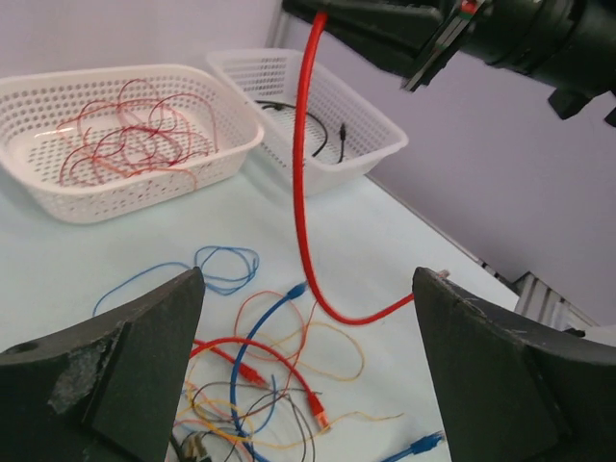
Please estimate how far the surface at (531,172) lies from the surface at (404,316). [cm]
35.0 cm.

What's the depth to the surface at (404,316) (cm)?
56.7 cm.

What's the depth to the surface at (331,335) (cm)?
50.4 cm.

